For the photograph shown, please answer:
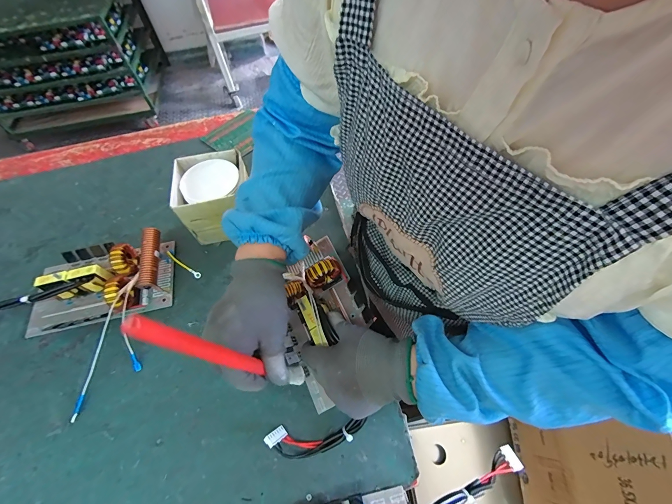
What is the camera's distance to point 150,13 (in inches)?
83.32

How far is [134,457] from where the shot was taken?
0.399 metres

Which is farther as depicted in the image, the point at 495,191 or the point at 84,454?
the point at 84,454

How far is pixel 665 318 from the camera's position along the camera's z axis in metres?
0.179

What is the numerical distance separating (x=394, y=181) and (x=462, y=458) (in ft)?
1.989

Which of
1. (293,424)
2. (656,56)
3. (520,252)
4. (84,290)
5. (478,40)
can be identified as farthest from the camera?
(84,290)

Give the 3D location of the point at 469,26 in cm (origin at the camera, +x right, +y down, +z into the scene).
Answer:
(7.0, -11.8, 15.8)

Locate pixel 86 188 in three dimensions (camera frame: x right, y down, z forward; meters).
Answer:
(-0.544, -0.137, 0.656)

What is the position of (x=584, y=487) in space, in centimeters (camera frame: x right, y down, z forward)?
(37.0, 35.1, 44.9)

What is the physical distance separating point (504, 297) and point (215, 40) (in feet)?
7.576

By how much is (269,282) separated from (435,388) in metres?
0.189

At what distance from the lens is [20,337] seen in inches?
19.64

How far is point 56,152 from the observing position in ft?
2.460

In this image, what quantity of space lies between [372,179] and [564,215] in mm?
132

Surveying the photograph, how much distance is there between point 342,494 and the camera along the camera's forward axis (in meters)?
0.361

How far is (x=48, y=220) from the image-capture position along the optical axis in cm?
62.2

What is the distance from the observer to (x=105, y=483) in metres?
0.389

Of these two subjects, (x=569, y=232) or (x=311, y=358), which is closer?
(x=569, y=232)

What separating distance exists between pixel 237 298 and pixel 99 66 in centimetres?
258.7

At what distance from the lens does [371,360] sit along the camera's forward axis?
0.996 ft

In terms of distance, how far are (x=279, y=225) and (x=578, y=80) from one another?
0.823 feet

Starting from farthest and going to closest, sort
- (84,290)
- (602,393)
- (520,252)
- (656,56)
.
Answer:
(84,290) > (602,393) > (520,252) > (656,56)

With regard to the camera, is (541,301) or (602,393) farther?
(602,393)
